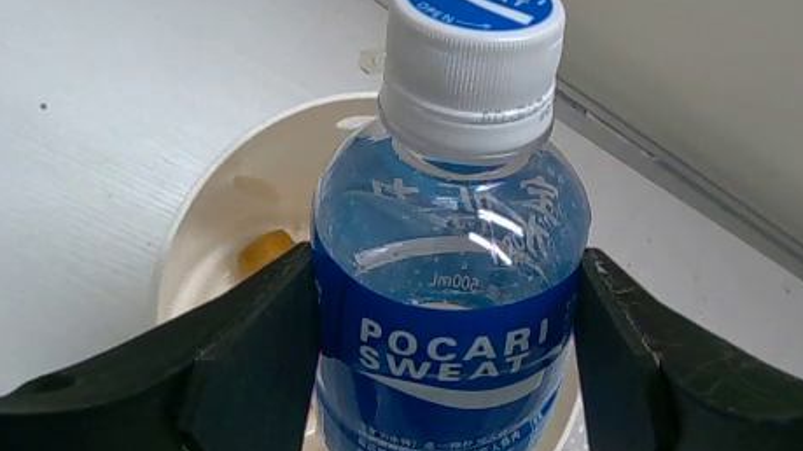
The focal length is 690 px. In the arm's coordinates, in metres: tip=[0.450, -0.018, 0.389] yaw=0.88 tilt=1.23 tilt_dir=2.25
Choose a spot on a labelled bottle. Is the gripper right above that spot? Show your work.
Labelled bottle: pixel (453, 217)
Going straight down, the gripper lands at: (448, 262)
Error right in the image ≈ -0.013 m
Error up in the image ≈ 0.003 m
Image right, in the arm's axes = (cos(yaw), sin(yaw)) = (cos(0.88), sin(0.88)) = (0.637, 0.771)
Image up, in the arm's axes = (-sin(yaw), cos(yaw)) = (-0.771, 0.637)
Move = error right × image right + error up × image up = -0.013 × (0.637, 0.771) + 0.003 × (-0.771, 0.637) = (-0.011, -0.008) m
New position = tip + move = (0.450, -0.018) + (-0.011, -0.008) = (0.439, -0.026) m
Length of the move = √((-0.011)² + (-0.008)²) = 0.014 m
Lined up (within 0.02 m)? 0.014 < 0.02, so yes
